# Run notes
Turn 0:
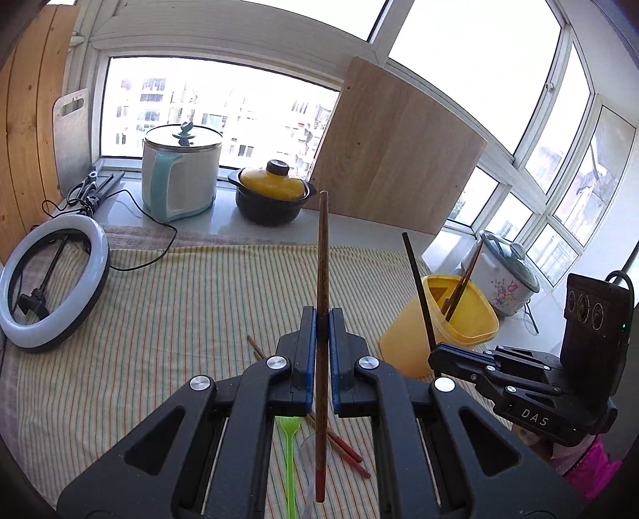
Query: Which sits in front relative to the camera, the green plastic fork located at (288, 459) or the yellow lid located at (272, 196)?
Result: the green plastic fork
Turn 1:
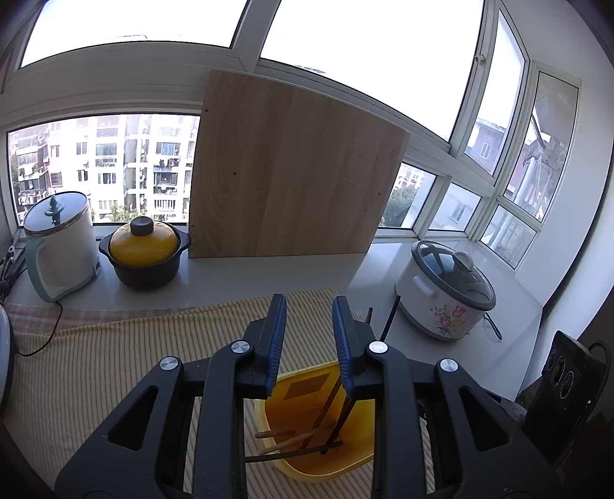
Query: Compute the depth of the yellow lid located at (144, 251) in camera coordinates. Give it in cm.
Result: 34.8 cm
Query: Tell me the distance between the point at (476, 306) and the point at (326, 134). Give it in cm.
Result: 50.4 cm
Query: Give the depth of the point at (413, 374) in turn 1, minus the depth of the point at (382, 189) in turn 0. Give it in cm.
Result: -59.9 cm
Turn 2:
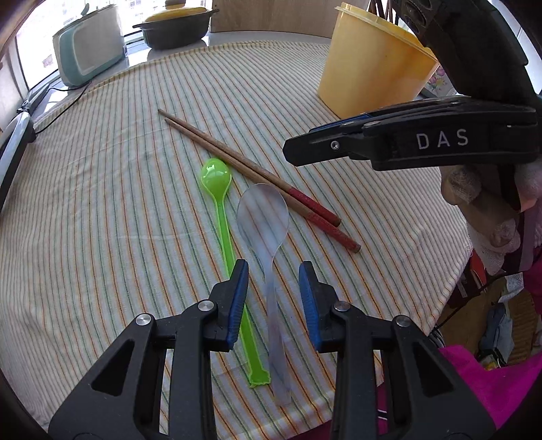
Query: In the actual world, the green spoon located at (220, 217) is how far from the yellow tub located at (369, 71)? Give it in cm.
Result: 20.6 cm
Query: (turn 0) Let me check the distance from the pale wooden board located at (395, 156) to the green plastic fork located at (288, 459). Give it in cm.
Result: 68.1 cm
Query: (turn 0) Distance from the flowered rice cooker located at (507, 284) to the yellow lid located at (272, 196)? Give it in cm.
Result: 62.7 cm
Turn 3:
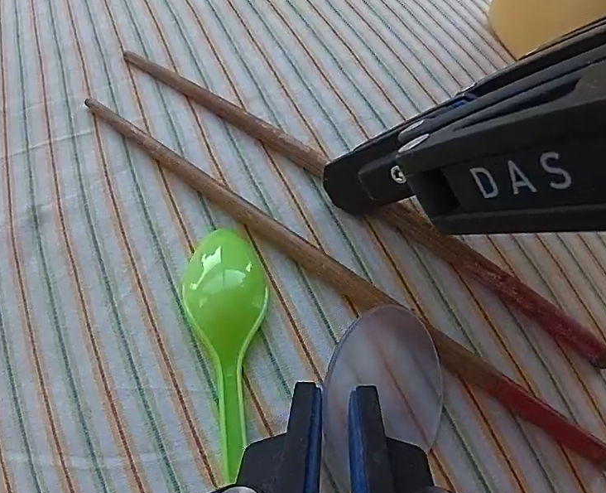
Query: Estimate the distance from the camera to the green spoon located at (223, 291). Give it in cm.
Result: 14.3 cm
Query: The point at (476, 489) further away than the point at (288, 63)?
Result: no
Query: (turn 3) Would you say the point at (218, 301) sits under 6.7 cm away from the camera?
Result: no
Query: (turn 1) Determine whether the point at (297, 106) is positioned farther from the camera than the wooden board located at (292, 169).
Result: no
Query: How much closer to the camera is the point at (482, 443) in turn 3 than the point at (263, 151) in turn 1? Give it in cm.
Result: 32.3 cm
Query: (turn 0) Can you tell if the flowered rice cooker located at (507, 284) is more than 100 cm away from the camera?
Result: no
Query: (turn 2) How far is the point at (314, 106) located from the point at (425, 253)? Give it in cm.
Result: 21.7 cm
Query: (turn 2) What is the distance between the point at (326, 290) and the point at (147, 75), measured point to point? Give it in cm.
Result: 36.5 cm
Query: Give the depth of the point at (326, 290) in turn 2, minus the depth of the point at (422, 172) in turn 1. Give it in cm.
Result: -78.3 cm
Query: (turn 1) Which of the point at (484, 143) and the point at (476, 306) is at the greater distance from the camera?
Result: the point at (484, 143)
